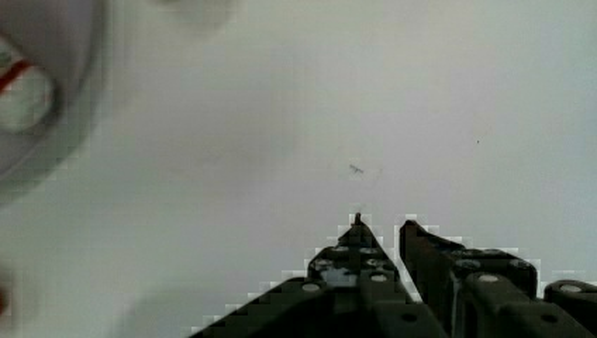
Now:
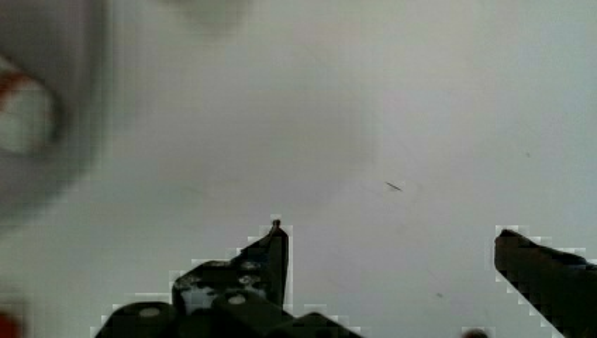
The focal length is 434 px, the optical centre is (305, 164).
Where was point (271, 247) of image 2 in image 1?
on the gripper
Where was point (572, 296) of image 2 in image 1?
on the gripper
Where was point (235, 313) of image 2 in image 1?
on the gripper
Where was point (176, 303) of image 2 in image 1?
on the gripper
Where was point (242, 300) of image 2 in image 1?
on the gripper
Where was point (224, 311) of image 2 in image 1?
on the gripper
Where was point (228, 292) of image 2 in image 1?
on the gripper
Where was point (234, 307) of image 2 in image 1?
on the gripper
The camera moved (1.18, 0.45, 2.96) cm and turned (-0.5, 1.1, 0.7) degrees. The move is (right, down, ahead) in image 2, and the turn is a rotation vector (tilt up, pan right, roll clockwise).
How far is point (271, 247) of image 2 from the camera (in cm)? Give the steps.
In image 1: it moves with the camera, so can't triangulate
Estimated depth ≈ 13.7 cm
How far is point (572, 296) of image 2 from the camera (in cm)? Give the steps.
In image 1: it moves with the camera, so can't triangulate
Estimated depth ≈ 12.3 cm
